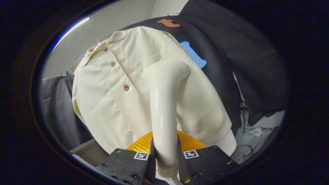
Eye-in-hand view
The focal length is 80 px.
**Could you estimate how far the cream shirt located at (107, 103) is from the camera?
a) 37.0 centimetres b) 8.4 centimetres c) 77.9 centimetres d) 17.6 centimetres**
d) 17.6 centimetres

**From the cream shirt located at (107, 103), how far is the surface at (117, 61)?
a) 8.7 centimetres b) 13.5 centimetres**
b) 13.5 centimetres

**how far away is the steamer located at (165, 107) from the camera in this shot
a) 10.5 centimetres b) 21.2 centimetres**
a) 10.5 centimetres

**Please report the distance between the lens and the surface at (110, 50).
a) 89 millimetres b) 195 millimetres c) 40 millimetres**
b) 195 millimetres

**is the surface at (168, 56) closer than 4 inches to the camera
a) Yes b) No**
b) No

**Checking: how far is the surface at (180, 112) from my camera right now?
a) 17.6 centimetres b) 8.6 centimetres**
a) 17.6 centimetres

